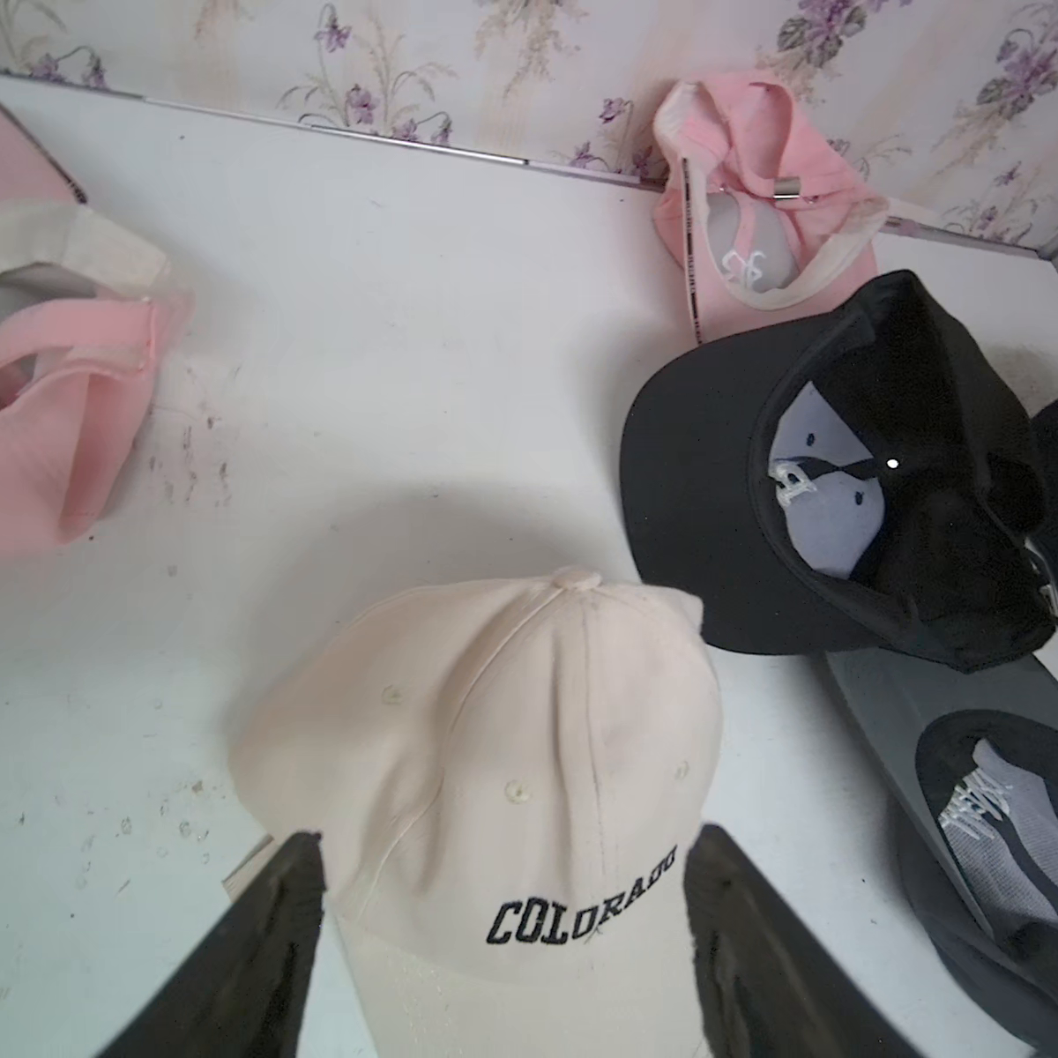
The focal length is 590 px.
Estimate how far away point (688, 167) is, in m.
0.422
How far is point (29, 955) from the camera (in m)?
0.218
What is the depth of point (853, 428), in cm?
41.8
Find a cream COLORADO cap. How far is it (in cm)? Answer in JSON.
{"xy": [501, 714], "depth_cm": 20.2}
